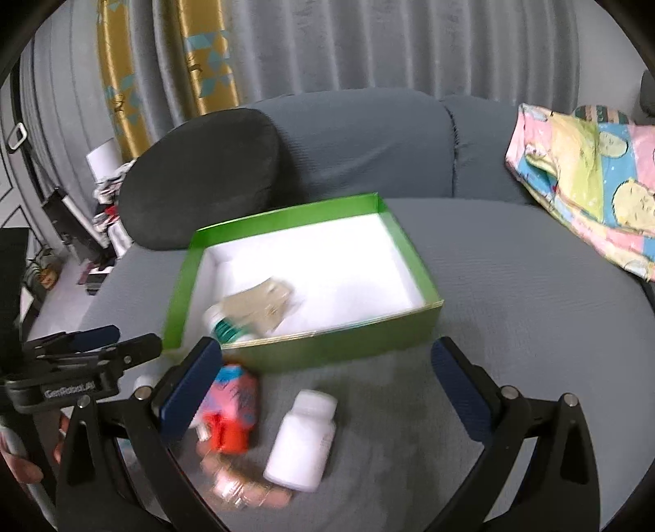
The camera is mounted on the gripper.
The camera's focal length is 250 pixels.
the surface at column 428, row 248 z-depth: 36 centimeters
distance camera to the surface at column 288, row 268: 35 centimeters
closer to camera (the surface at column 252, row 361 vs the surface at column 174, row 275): the surface at column 252, row 361
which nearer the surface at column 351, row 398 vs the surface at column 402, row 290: the surface at column 351, row 398
